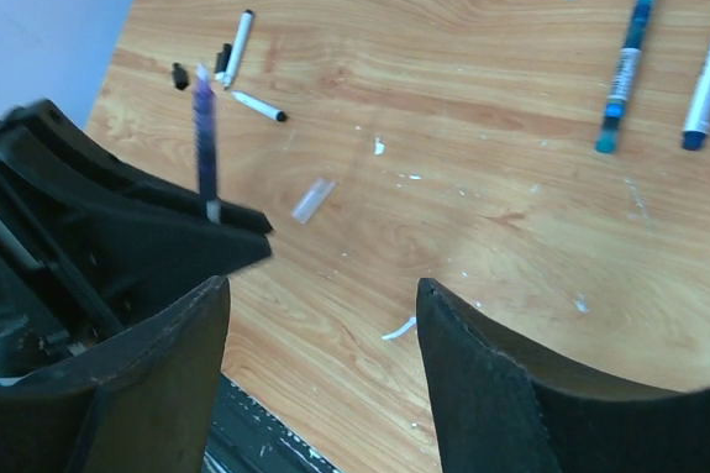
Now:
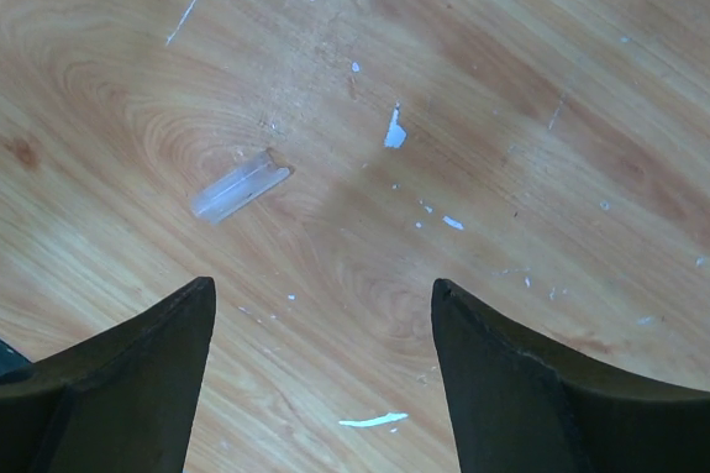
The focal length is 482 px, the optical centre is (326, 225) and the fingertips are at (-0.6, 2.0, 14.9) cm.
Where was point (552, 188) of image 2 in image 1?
[455, 140]
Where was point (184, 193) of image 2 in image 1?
[290, 215]
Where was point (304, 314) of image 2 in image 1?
[351, 262]
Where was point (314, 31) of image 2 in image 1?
[341, 121]
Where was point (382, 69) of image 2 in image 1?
[367, 123]
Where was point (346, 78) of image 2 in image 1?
[356, 134]
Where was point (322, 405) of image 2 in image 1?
[370, 327]
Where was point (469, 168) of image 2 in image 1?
[415, 148]
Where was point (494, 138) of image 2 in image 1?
[420, 130]
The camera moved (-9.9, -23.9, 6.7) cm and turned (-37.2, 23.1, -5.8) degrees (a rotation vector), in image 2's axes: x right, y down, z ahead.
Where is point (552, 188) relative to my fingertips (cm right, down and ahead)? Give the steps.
Same point in image 1: (455, 140)
Lens distortion: small
Without the rotation = (455, 140) rotated by (37.2, -23.1, 5.8) degrees = (293, -275)
Disparity in y = -275 - 188 = -463 px
Pixels from centre = -275 - 225 = -500 px
Depth = (focal length · move down - pixels from centre · move ahead) / disparity = (482 · (-23.9) - (-500) · 6.7) / (-463) = (-11519.8 - (-3350)) / (-463) = -8169.8 / (-463) = 17.6 cm
Right of the camera = (x - centre x) · depth / focal length = (552 - 326) · 17.6 / 482 = 8.3 cm
Down from the camera = (y - centre y) · depth / focal length = (188 - 225) · 17.6 / 482 = -1.4 cm
Offset = (right, down, depth) - fingertips = (8.3, -1.4, 17.6) - (-0.6, 2.0, 14.9) = (8.9, -3.4, 2.7) cm
Would closing now pinch that exact spot? no
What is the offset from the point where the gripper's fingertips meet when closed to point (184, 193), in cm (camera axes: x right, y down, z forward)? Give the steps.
Same point in image 1: (290, 215)
Lens distortion: small
Without the rotation = (290, 215) rotated by (37.2, -23.1, 5.8) degrees = (45, -214)
Disparity in y = -214 - 193 = -407 px
Pixels from centre = -214 - 225 = -439 px
Depth = (focal length · move down - pixels from centre · move ahead) / disparity = (482 · (-23.9) - (-439) · 6.7) / (-407) = (-11519.8 - (-2941.3)) / (-407) = -8578.5 / (-407) = 21.1 cm
Right of the camera = (x - centre x) · depth / focal length = (184 - 326) · 21.1 / 482 = -6.2 cm
Down from the camera = (y - centre y) · depth / focal length = (193 - 225) · 21.1 / 482 = -1.4 cm
Offset = (right, down, depth) - fingertips = (-6.2, -1.4, 21.1) - (-0.6, 2.0, 14.9) = (-5.6, -3.4, 6.2) cm
Would closing now pinch that exact spot? no
